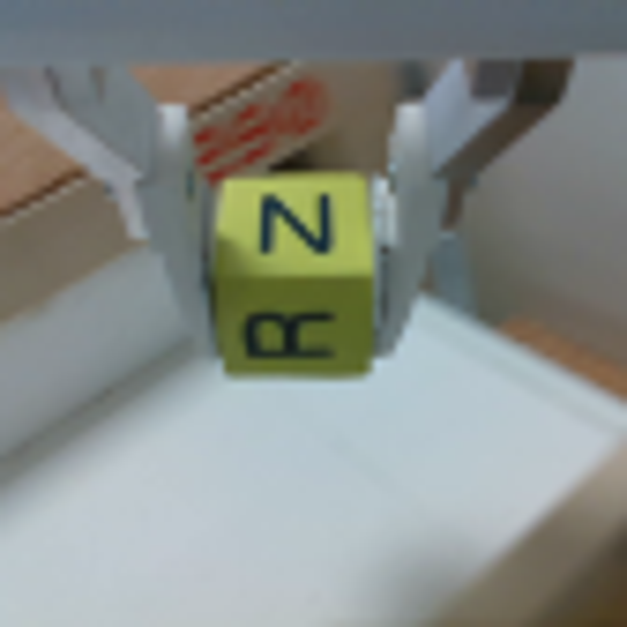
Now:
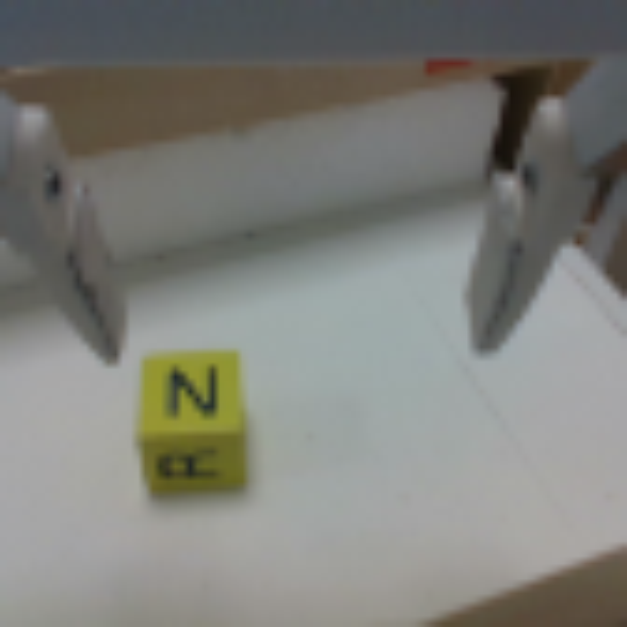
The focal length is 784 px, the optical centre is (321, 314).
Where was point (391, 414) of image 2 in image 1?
[271, 521]
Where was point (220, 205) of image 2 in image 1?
[50, 383]
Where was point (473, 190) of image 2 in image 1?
hidden
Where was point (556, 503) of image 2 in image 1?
[449, 546]
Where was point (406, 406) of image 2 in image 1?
[284, 507]
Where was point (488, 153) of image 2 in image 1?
hidden
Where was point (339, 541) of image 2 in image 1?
out of view
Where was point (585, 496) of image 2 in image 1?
[476, 526]
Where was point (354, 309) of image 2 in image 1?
[212, 431]
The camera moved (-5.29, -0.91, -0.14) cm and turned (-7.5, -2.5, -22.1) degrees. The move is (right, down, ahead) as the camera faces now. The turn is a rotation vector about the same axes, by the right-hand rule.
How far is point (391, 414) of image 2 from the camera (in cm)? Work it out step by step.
Same point in image 1: (271, 521)
Lens distortion: small
Without the rotation = (271, 521) rotated by (7.5, 2.5, 22.1) degrees = (252, 390)
Disparity in x = 252 − 391 = -139 px
Pixels from centre = 252 − 321 = -69 px
Depth = (focal length × move right − pixels from centre × move ahead) / disparity = (784 × (-5.29) − (-69) × (-0.14)) / (-139) = (-4147.36 − 9.66) / (-139) = -4157.02 / (-139) = 29.9 cm
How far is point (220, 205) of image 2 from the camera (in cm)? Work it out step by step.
Same point in image 1: (50, 383)
Lens distortion: small
Without the rotation = (50, 383) rotated by (7.5, 2.5, 22.1) degrees = (99, 183)
Disparity in x = 99 − 220 = -121 px
Pixels from centre = 99 − 321 = -222 px
Depth = (focal length × move right − pixels from centre × move ahead) / disparity = (784 × (-5.29) − (-222) × (-0.14)) / (-121) = (-4147.36 − 31.08) / (-121) = -4178.44 / (-121) = 34.5 cm
